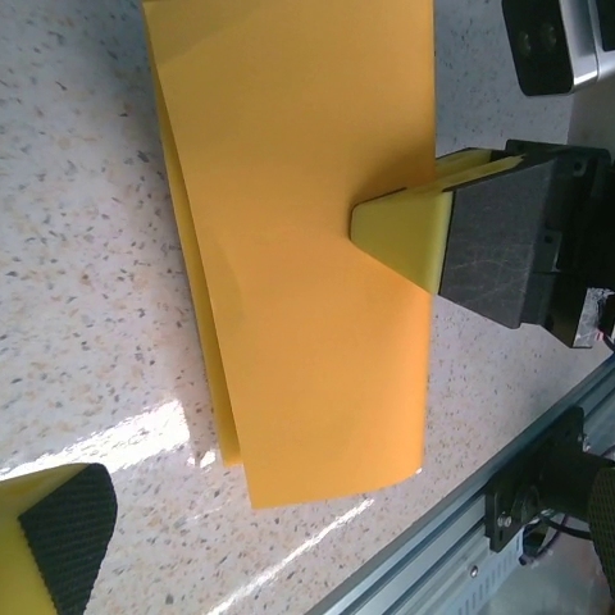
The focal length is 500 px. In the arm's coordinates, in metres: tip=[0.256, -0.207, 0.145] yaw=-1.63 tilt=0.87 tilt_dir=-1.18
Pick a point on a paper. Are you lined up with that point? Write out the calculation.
Paper: pixel (296, 103)
Where the gripper would land if it went straight down: (87, 364)
Offset right in the picture ≈ 0.048 m
Offset up in the picture ≈ 0.090 m
Picture right, in the arm's axes = (cos(yaw), sin(yaw)) = (cos(-1.63), sin(-1.63)) = (-0.059, -0.998)
Picture up, in the arm's axes = (-sin(yaw), cos(yaw)) = (0.998, -0.059)
Move = offset right * picture right + offset up * picture up = 0.048 * (-0.059, -0.998) + 0.090 * (0.998, -0.059) = (0.087, -0.053) m
New position = tip + move = (0.256, -0.207) + (0.087, -0.053) = (0.343, -0.260) m
Distance to move = sqrt(0.087^2 + (-0.053)^2) = 0.102 m
Lined up (within 0.02 m)? 0.102 >= 0.02, so no
